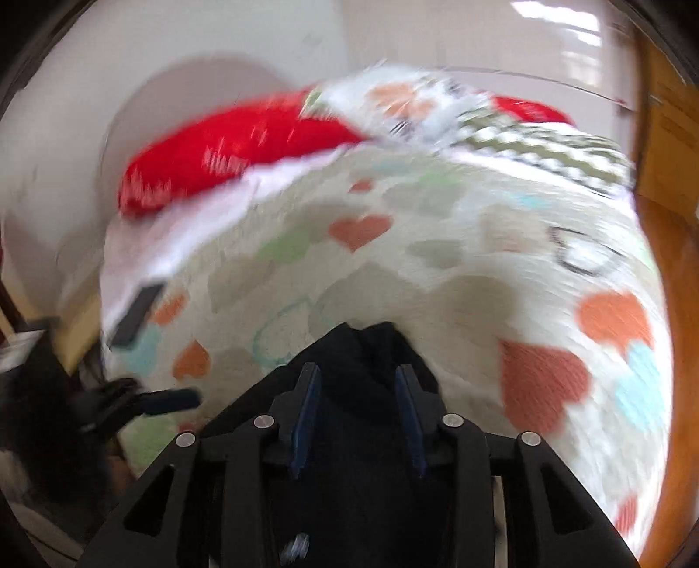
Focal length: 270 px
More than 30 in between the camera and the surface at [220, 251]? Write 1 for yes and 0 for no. 0
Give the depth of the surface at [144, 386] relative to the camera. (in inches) 9.9 in
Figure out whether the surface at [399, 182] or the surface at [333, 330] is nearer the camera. the surface at [333, 330]
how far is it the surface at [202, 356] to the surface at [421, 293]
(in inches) 10.0 in
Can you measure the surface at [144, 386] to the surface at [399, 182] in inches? 19.9 in
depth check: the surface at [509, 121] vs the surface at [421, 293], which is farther the surface at [509, 121]
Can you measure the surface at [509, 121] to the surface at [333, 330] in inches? 23.6 in
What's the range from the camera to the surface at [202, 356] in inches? 10.6 in
